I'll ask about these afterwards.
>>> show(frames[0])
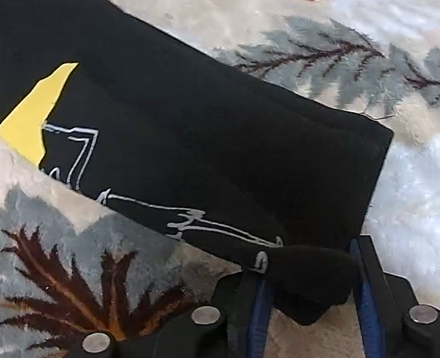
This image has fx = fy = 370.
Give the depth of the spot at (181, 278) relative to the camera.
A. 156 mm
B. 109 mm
A
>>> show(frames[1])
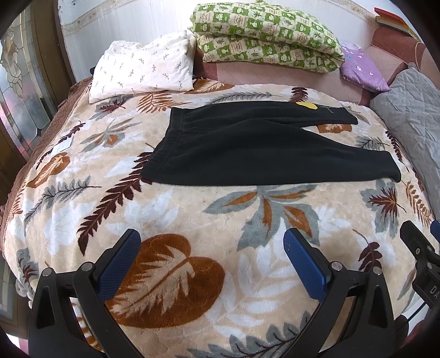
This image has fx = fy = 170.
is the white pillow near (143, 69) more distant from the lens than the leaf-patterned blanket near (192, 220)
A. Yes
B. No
A
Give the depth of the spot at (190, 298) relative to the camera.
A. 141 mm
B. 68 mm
A
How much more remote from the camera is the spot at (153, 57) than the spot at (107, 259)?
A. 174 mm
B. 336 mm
B
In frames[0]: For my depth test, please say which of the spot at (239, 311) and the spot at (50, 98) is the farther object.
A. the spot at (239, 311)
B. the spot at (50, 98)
B
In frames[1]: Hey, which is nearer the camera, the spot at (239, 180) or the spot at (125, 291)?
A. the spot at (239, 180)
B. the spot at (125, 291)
B
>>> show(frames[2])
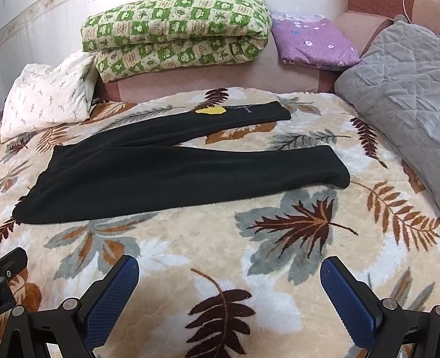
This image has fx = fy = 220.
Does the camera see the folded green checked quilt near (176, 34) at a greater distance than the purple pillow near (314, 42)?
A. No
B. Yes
A
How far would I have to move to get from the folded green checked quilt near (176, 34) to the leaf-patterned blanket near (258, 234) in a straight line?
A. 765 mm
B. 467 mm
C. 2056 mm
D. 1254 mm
B
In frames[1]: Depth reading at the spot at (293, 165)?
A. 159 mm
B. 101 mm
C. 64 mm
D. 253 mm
D
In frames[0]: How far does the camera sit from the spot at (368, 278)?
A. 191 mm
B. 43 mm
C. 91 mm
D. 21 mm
C
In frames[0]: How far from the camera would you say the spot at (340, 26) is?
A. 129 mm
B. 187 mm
B
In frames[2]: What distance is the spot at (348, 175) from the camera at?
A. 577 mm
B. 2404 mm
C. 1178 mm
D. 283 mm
D
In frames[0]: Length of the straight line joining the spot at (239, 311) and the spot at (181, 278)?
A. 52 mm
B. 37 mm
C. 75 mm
C
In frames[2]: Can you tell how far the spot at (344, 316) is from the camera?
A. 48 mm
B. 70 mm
B
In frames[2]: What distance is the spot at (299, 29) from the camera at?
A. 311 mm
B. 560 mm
B
